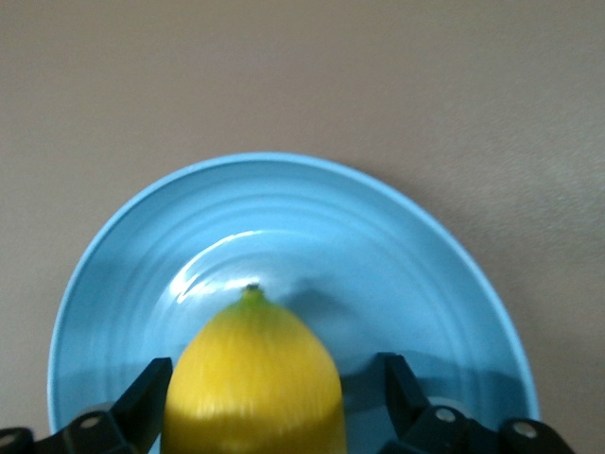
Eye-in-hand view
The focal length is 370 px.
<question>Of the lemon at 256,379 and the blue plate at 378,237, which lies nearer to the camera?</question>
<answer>The lemon is closer to the camera.</answer>
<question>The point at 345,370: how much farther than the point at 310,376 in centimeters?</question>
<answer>That's about 3.2cm.</answer>
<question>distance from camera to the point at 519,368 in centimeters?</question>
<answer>Close to 12.0cm.</answer>
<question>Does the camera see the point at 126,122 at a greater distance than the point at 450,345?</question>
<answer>yes</answer>
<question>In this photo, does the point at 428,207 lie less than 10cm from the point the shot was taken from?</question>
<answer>no</answer>
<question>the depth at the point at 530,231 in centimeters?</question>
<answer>I'd say 13.8cm.</answer>
